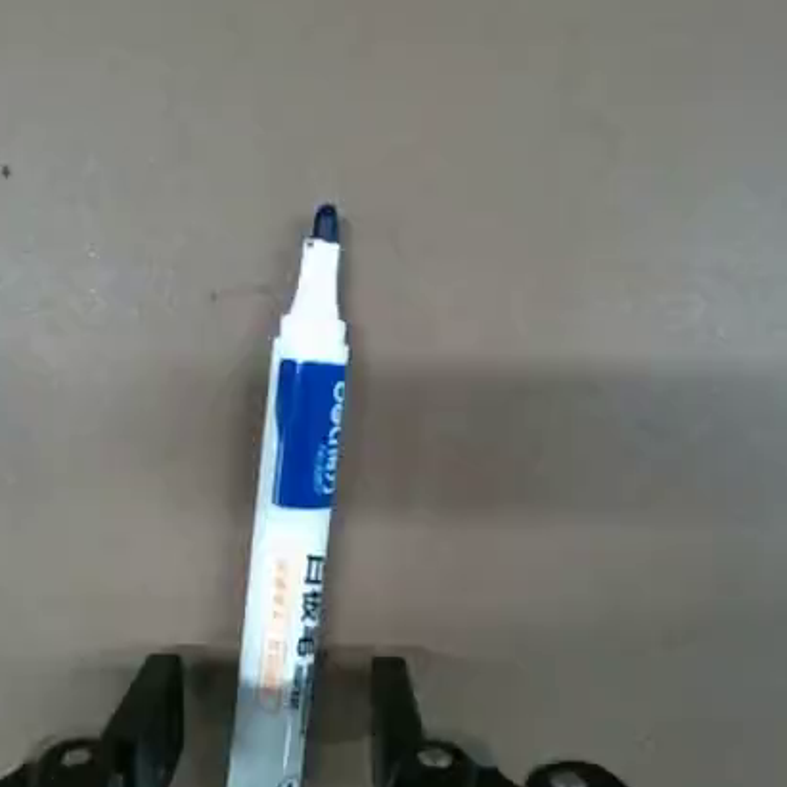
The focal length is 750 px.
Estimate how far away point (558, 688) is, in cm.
16.2
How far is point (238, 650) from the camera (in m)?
0.16
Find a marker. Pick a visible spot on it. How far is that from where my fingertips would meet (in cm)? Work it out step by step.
Where the fingertips would meet: at (278, 694), depth ≈ 15.6 cm
Marker: at (295, 558), depth ≈ 14.4 cm
Ahead = object depth − fingertip depth = 14.4 − 15.6 = -1.2 cm
Right of the fingertips ≈ 0.4 cm
Down from the fingertips ≈ -3.0 cm
Distance = √(ahead² + right² + down²) = √((-1.2)² + 0.4² + (-3.0)²) = 3.3 cm
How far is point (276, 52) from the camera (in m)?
0.15
